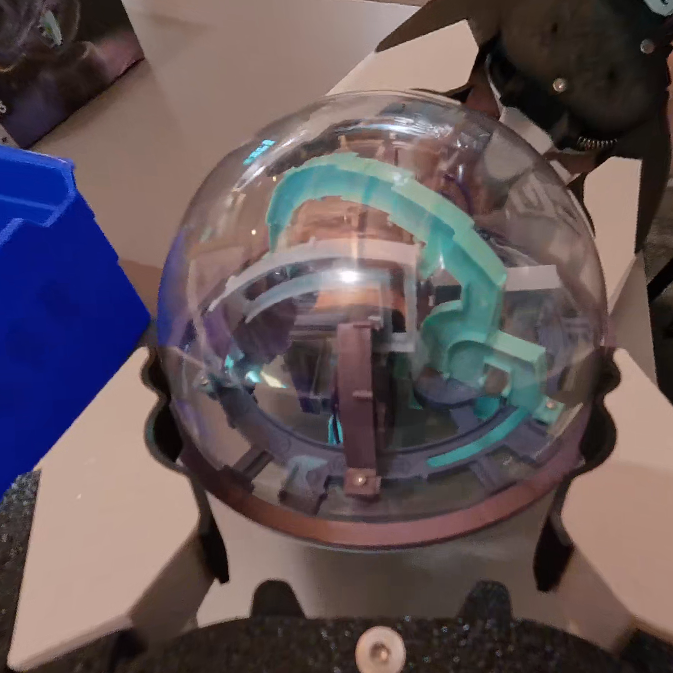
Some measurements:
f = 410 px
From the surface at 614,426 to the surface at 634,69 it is 16.8cm.
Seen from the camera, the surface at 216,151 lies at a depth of 36.8cm.
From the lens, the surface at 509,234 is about 10.8cm away.
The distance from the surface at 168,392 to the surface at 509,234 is 10.3cm.
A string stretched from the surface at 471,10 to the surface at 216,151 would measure 24.4cm.
